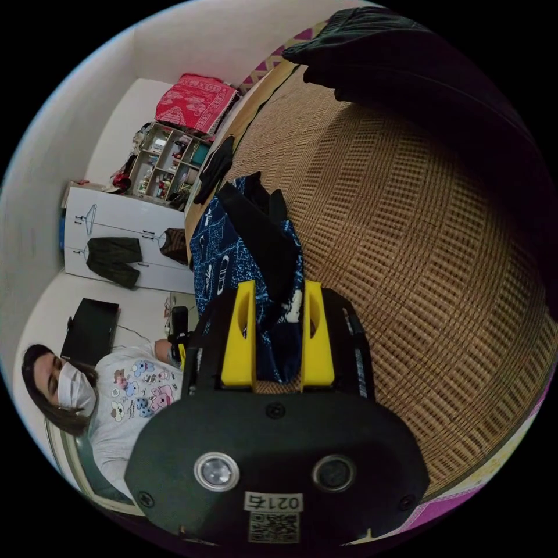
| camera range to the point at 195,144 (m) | 2.0 |
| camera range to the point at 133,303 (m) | 1.9 |
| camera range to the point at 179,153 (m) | 1.9 |
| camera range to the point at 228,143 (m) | 0.6 |
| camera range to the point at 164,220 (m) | 2.0 |
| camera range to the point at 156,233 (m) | 2.0 |
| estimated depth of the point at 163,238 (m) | 2.1 |
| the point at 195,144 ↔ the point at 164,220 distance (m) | 1.4 |
